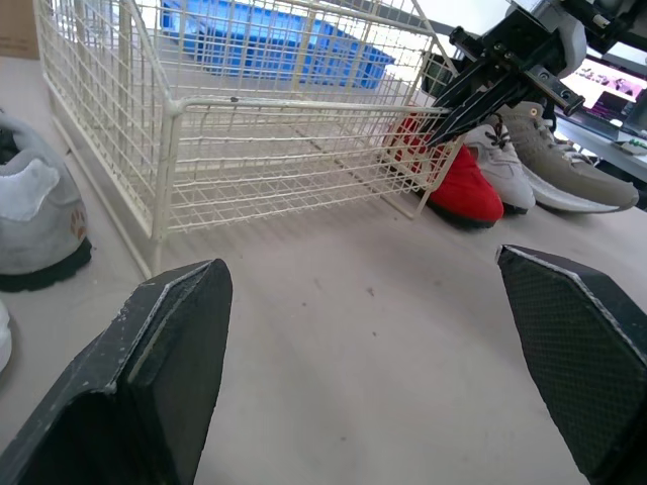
> what depth is pixel (85, 294) at
(in mm)
About 200 mm.
> what depth is pixel (542, 304) at
(in mm)
About 82 mm.
> what depth is pixel (172, 274) at
(in mm)
About 81 mm.
> what depth is pixel (316, 451) at
(in mm)
About 169 mm.
> what depth is pixel (480, 136) at
(in mm)
About 481 mm.
> what depth is pixel (179, 235) at
(in mm)
About 257 mm.
